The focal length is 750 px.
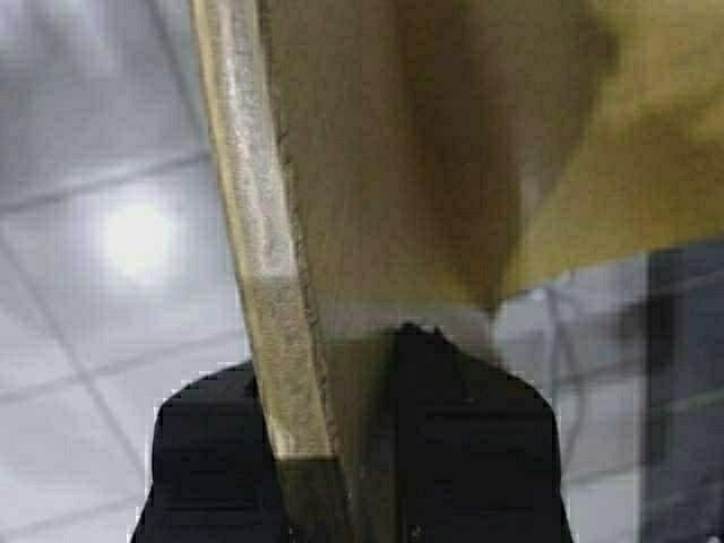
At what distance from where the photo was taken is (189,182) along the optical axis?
34.05 inches

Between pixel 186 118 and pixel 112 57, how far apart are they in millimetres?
97

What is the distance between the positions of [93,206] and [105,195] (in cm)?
2.1

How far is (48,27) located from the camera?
2.464 feet

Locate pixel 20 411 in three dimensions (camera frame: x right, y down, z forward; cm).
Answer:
(-46.3, 15.9, 99.9)

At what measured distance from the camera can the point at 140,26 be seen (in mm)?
764

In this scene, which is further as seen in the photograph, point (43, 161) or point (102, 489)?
point (102, 489)

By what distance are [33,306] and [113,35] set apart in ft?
1.16

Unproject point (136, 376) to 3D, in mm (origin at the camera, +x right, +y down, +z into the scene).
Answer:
(-308, 112, 1001)

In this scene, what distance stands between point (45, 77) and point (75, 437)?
50.6 cm

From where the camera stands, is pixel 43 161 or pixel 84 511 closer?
pixel 43 161

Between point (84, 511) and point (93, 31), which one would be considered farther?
point (84, 511)

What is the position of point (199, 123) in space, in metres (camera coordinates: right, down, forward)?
(-0.186, -0.189, 0.833)

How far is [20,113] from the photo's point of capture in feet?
2.60

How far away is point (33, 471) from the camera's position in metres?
1.06

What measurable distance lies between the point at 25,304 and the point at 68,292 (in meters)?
0.06

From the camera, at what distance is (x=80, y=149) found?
0.82 metres

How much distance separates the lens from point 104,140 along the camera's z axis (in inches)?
32.37

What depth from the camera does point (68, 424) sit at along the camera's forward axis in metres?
1.02

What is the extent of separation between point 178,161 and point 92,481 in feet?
1.72

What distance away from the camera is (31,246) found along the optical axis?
87.5 cm
